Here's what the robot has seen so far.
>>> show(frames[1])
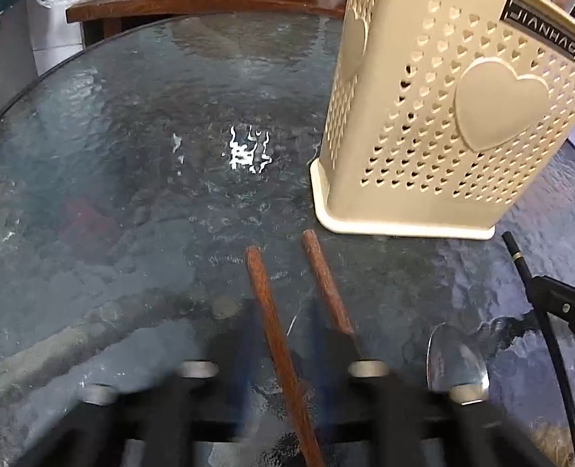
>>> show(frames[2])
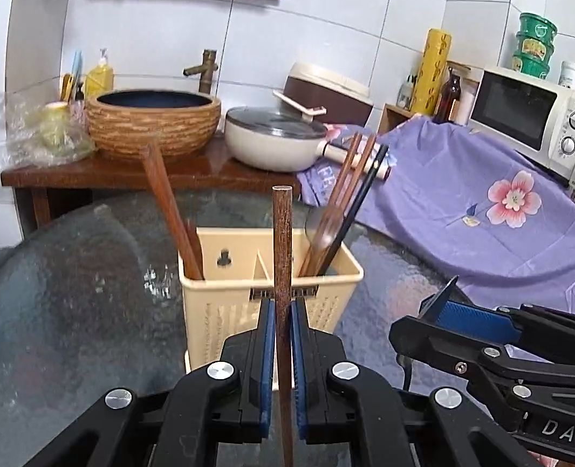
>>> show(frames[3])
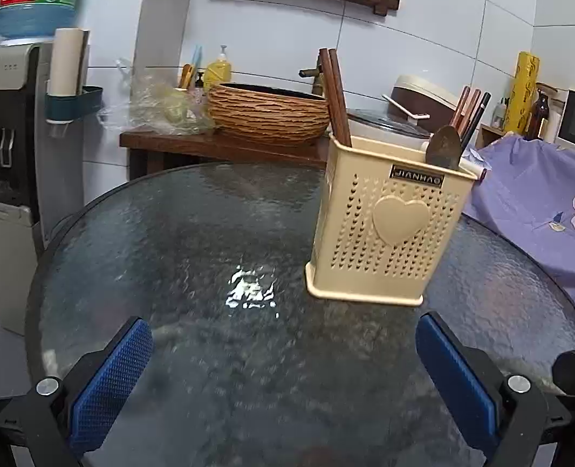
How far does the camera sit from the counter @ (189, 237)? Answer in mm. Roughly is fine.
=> around 399 mm
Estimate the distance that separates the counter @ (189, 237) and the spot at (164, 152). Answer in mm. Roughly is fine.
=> around 539 mm
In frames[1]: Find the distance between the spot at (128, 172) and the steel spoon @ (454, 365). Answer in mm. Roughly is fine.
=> around 226 mm
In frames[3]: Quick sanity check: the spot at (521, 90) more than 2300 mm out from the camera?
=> no
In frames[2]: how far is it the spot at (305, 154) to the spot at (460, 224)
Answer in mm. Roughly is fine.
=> around 442 mm
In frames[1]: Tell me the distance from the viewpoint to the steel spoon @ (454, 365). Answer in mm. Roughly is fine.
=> around 147 mm
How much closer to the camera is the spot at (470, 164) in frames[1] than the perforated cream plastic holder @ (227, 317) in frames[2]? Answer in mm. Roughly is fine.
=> 90 mm
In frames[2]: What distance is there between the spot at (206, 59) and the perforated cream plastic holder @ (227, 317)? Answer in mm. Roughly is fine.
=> around 951 mm
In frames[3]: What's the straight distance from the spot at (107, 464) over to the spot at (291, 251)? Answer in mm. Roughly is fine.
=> around 319 mm
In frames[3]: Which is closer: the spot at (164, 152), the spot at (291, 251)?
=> the spot at (291, 251)
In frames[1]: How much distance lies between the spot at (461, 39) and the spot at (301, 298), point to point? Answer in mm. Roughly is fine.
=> around 136 mm
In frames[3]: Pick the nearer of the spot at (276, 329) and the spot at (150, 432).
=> the spot at (150, 432)
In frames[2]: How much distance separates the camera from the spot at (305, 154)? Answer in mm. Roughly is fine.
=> around 819 mm
